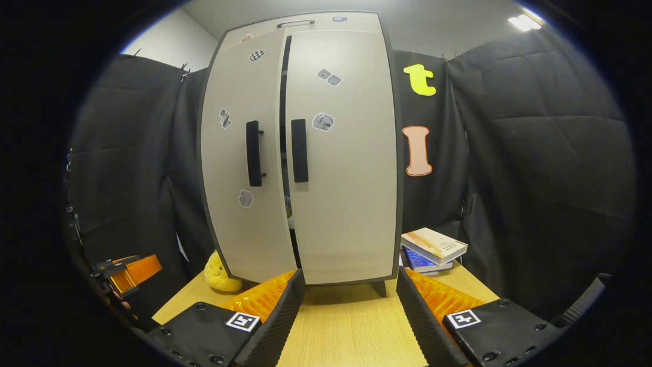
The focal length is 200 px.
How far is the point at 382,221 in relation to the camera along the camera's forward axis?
1.382 ft

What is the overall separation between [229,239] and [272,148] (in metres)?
0.308

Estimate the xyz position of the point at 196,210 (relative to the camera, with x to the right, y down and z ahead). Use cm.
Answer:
(-78.6, 16.9, 94.7)

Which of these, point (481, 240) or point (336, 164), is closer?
point (336, 164)

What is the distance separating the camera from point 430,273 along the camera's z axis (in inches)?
22.53

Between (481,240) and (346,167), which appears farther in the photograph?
(481,240)

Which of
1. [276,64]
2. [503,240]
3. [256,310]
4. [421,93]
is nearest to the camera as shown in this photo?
[256,310]

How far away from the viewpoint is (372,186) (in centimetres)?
40.6

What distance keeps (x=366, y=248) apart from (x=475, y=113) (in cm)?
98.2

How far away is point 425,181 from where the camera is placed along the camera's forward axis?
95.5cm

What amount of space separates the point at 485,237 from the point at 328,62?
3.792 ft

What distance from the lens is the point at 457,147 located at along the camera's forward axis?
900mm

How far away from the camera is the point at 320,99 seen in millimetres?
372

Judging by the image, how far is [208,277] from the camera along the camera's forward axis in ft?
1.738

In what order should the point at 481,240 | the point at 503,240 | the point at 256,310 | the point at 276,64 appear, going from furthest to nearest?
the point at 481,240, the point at 503,240, the point at 276,64, the point at 256,310

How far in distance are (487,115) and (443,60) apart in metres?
0.625

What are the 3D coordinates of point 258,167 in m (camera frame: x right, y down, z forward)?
(-0.146, -0.039, 0.392)

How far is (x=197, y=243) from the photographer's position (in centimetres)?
94.9

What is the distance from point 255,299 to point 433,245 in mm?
743

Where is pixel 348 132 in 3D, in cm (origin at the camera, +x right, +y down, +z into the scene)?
(4.4, -12.2, 38.1)

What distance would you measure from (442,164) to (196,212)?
58.47 inches

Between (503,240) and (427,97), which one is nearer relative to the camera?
(503,240)

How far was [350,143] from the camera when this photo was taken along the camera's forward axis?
38.6cm
